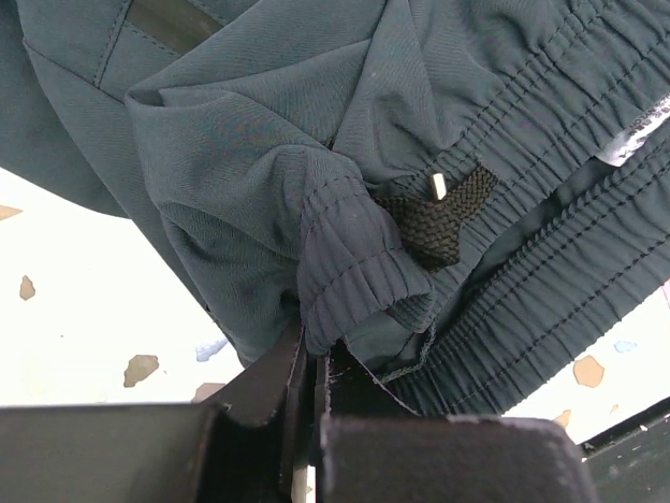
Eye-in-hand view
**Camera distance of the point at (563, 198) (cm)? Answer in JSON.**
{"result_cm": 16.0}

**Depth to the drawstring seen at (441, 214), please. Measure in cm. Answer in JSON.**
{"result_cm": 14.1}

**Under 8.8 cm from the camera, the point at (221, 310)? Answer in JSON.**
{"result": false}

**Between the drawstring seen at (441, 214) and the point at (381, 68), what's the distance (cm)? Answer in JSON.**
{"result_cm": 5.1}

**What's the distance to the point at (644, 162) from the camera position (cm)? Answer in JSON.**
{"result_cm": 14.9}

